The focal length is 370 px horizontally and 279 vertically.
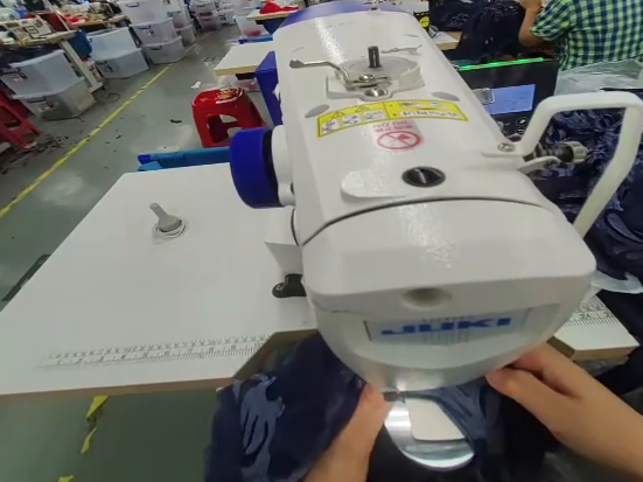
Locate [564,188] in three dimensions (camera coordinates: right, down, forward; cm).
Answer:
(28.9, -8.1, 42.0)

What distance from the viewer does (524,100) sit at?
0.355 m

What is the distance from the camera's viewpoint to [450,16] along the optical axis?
1371 millimetres

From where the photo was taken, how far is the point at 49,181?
8.598 feet

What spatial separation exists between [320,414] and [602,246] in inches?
13.17

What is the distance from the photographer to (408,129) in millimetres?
129

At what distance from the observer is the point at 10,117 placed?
349.6 cm

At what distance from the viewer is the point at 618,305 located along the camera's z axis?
16.88 inches

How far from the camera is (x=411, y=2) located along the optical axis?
1.676m

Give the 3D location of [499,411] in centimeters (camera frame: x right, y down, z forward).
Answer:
(11.7, 14.0, 28.0)

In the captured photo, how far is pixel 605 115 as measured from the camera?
43.7 cm

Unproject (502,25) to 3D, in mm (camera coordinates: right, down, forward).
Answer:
(811, -1250, 1344)

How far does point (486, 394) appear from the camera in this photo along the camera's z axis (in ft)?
0.928
